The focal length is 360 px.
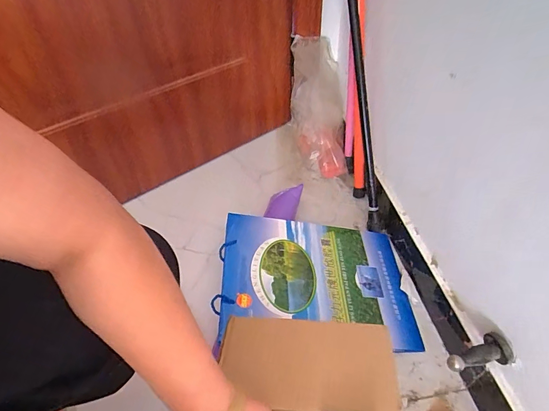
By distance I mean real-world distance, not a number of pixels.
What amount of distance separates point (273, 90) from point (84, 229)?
2.994 ft

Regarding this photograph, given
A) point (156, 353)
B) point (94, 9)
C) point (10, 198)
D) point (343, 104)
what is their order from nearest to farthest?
point (10, 198)
point (156, 353)
point (94, 9)
point (343, 104)

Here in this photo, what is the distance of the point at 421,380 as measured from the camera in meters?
0.574

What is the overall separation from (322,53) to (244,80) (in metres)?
0.246

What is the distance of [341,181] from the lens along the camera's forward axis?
0.888 metres

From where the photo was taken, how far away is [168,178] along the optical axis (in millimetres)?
945

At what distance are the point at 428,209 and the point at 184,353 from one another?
53.5cm

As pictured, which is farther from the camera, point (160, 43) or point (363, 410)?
point (160, 43)

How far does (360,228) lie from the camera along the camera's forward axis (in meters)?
0.800

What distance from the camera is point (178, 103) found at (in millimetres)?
849

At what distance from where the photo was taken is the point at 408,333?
62.0 centimetres

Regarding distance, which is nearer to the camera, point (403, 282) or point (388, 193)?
point (403, 282)

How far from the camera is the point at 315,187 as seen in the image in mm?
903

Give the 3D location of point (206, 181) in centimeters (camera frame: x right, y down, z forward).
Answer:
(-17.7, -6.1, 93.0)

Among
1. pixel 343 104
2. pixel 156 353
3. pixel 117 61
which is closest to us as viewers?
pixel 156 353

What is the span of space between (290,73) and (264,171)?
1.008ft

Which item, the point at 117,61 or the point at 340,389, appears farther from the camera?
the point at 117,61

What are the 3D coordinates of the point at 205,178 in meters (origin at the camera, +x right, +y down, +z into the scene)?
(-0.180, -0.072, 0.942)

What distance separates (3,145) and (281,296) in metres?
0.484

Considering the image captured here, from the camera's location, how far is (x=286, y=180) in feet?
3.033

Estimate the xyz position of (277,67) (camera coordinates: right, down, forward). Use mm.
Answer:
(10, -400, 1043)

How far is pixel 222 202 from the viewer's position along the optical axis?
0.874m

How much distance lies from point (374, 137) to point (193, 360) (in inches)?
23.71
